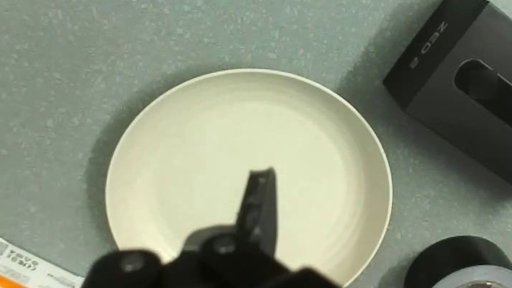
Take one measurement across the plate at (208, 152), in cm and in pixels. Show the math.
Physical size ≈ 24.4 cm
Opposite edges: (114, 150), (392, 189)
Apparent size = √((392 − 114)² + (189 − 150)²) = 281 px
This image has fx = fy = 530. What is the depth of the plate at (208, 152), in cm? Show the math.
Depth = focal length × physical size ÷ apparent size = 530 × 24.4 ÷ 281 = 46.0 cm
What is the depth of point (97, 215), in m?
0.503
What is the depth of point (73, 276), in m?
0.522
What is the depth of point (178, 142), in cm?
47.6
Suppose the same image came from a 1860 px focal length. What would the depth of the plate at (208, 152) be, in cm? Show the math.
Depth = focal length × physical size ÷ apparent size = 1860 × 24.4 ÷ 281 = 161.5 cm
